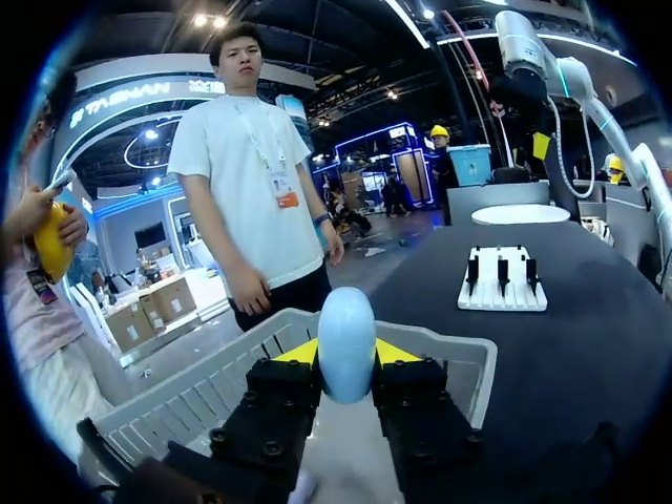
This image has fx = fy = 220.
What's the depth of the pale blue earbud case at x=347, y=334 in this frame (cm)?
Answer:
8.4 cm
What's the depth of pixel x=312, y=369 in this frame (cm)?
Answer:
8.3 cm
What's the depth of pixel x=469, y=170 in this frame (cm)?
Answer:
145.9 cm
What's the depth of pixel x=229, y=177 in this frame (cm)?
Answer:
46.8 cm
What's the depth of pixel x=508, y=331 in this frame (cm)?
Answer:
21.4 cm
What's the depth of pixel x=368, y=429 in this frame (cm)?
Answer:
15.1 cm
